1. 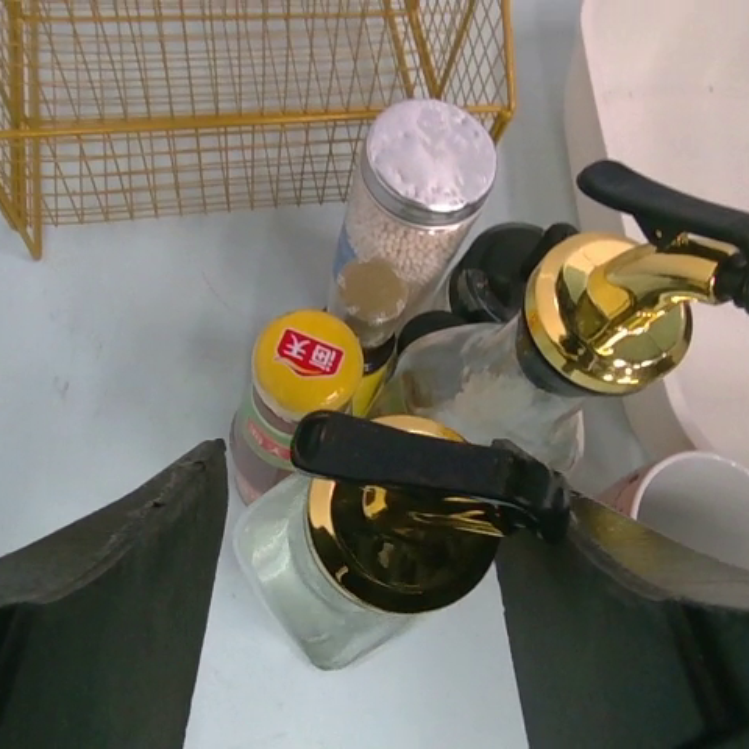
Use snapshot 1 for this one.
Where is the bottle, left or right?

Right.

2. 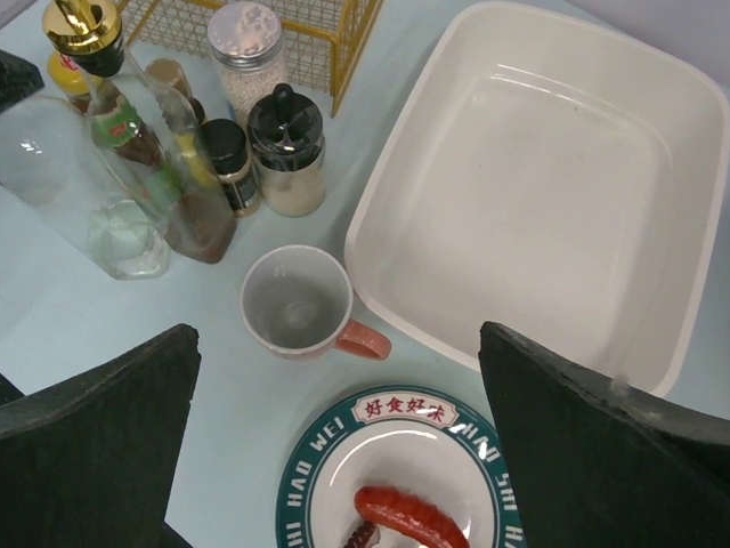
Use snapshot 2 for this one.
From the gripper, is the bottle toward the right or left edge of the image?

Left.

